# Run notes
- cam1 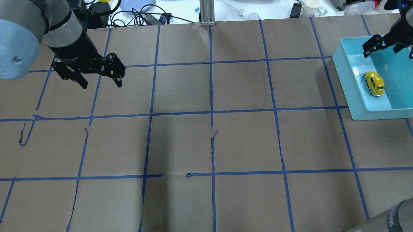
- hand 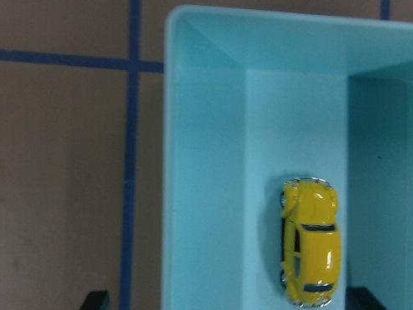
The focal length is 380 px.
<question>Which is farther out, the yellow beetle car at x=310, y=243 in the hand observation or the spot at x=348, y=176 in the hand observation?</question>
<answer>The spot at x=348, y=176 in the hand observation.</answer>
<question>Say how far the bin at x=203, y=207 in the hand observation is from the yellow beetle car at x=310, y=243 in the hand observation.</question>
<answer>0.095 metres.</answer>
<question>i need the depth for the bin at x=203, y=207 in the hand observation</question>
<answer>0.343 metres.</answer>
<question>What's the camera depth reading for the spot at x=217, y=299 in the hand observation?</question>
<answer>0.343 metres.</answer>
